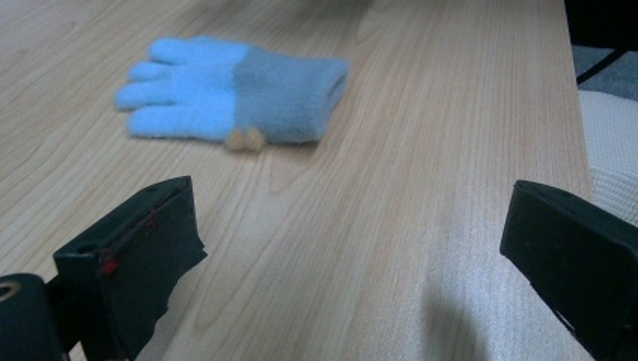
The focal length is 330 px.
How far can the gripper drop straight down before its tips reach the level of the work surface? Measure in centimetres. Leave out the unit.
2.0
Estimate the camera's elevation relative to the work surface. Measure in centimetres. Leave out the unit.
11.4
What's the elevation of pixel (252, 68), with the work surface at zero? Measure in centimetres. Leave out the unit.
1.6
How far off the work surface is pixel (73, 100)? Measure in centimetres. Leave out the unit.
0.0
